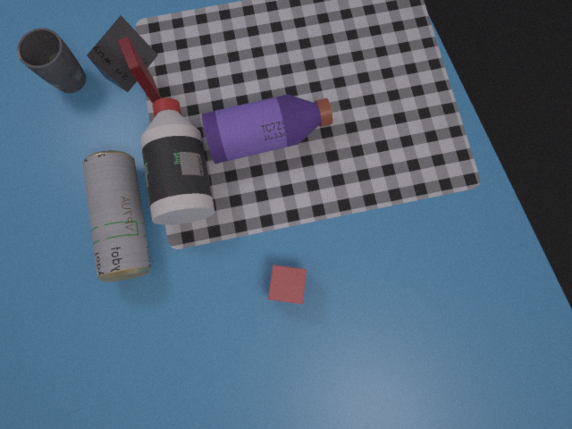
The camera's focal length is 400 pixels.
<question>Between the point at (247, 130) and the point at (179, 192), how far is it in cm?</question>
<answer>9.7 cm.</answer>
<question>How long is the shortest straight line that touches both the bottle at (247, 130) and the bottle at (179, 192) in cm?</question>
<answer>0.7 cm.</answer>
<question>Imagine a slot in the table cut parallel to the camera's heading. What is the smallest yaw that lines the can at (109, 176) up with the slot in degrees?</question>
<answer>13°.</answer>
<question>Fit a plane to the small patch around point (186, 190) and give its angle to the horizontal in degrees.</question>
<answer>23°.</answer>
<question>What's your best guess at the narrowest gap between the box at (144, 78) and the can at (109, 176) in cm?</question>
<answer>7.3 cm.</answer>
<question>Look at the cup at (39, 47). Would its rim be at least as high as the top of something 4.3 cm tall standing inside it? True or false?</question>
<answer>True.</answer>
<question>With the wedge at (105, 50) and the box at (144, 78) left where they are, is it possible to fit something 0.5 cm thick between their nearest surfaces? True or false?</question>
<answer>True.</answer>
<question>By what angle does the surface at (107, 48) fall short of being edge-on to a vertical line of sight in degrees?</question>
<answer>36°.</answer>
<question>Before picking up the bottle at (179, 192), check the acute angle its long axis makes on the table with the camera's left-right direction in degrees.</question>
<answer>78°.</answer>
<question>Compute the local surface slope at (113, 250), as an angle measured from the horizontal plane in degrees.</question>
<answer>5°.</answer>
